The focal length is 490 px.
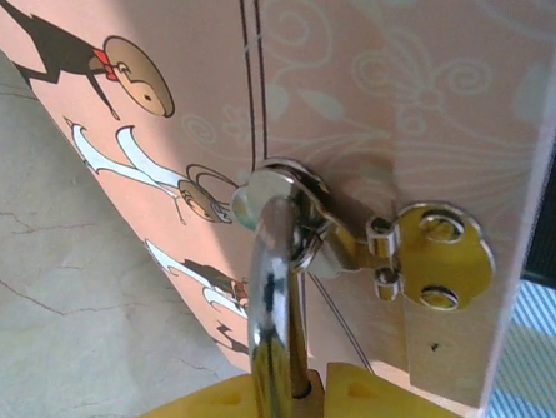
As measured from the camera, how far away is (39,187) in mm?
108

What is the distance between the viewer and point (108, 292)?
0.13 metres

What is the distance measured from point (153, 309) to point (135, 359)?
1.6 centimetres

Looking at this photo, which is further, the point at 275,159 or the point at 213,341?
the point at 213,341

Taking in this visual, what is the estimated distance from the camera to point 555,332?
604 mm

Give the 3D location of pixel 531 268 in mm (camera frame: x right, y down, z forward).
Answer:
(250, 58, 475)

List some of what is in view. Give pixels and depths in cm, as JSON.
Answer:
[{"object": "chrome shackle", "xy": [275, 285], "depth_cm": 5.6}]

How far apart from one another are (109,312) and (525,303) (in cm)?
62.0

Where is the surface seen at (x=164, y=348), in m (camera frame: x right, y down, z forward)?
(-0.037, 0.046, 0.162)

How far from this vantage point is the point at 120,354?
145 millimetres

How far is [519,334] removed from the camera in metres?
0.62

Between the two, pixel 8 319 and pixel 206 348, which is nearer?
pixel 8 319

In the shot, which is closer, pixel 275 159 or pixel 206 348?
pixel 275 159

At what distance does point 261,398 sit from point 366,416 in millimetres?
20

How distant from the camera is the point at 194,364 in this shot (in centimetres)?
18.0

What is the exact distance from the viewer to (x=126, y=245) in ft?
0.44

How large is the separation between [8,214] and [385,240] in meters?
0.08

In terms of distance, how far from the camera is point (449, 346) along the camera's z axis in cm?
8.1
